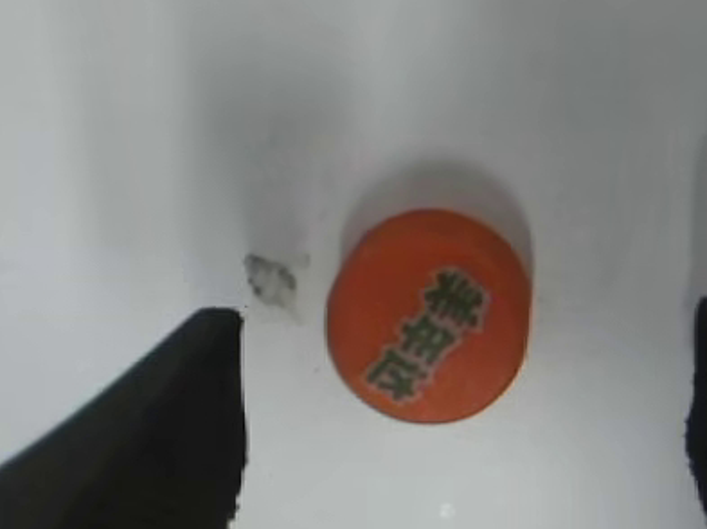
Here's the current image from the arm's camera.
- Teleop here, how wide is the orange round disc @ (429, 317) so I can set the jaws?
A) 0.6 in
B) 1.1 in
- B
